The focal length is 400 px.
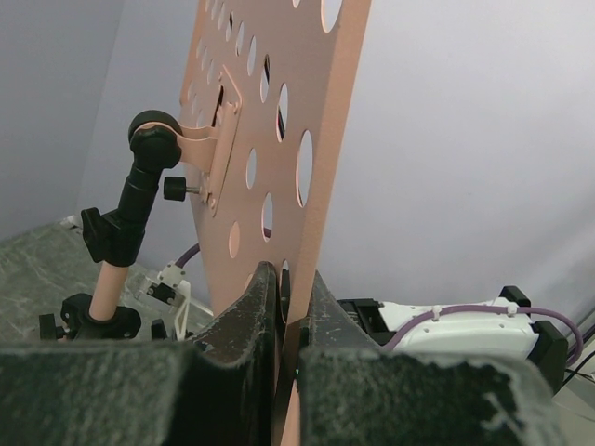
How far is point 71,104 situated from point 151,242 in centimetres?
32.2

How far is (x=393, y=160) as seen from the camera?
0.705 m

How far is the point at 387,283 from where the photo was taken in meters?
0.782

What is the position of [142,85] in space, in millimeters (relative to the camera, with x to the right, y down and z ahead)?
(-303, -269, 798)

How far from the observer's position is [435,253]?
73.6cm

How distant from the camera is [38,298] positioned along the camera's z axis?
71.4cm

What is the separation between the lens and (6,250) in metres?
0.773

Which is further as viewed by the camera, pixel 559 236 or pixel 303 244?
pixel 559 236

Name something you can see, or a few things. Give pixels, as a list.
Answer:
- music stand (278, 140)

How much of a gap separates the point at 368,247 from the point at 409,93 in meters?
0.289

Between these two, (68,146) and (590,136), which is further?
(68,146)

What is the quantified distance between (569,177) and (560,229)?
9.2cm

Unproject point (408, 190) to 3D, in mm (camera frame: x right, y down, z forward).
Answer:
(200, -59, 714)

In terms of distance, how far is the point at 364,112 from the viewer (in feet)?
2.273

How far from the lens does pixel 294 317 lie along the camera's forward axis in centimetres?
9.4

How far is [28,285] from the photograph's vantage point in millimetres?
727

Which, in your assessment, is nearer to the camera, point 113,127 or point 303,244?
point 303,244

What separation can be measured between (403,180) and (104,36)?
61.5 cm
